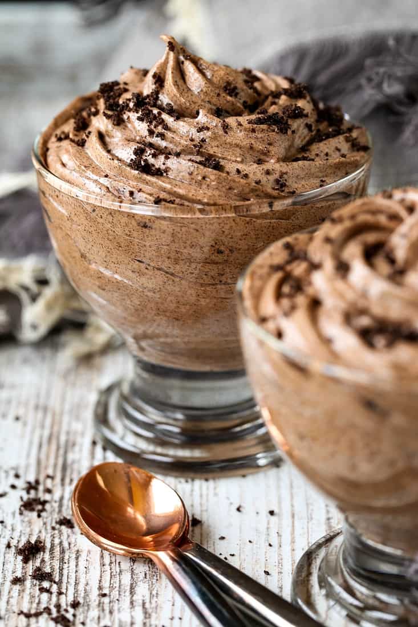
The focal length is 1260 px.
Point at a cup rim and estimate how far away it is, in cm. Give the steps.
Position in the image: (199, 209)
Edges: (33, 167), (357, 179)
Size in the image = √((357 − 33)² + (179 − 167)²) = 324 px
Physical size ≈ 8.1 cm
Distance = focal length × physical size / size in the image = 1260 × 8.1 / 324 = 31.5 cm
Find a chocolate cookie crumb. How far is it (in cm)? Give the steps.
Position in the image: (272, 121)
Edges: (248, 119), (289, 126)
Size in the image = √((289 − 248)² + (126 − 119)²) = 42 px
Physical size ≈ 1.1 cm
Distance = focal length × physical size / size in the image = 1260 × 1.1 / 42 = 33.0 cm
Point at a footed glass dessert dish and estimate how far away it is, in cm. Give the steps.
Position in the image: (187, 237)
Edges: (162, 469), (206, 62)
Size in the image = √((206 − 162)² + (469 − 62)²) = 409 px
Physical size ≈ 10.8 cm
Distance = focal length × physical size / size in the image = 1260 × 10.8 / 409 = 33.3 cm
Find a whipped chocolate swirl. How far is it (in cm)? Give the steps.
Position in the image: (201, 136)
Edges: (43, 133), (367, 141)
Size in the image = √((367 − 43)² + (141 − 133)²) = 324 px
Physical size ≈ 8.5 cm
Distance = focal length × physical size / size in the image = 1260 × 8.5 / 324 = 33.1 cm
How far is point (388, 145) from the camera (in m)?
0.420
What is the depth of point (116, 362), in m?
0.418
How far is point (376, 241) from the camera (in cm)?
27.9
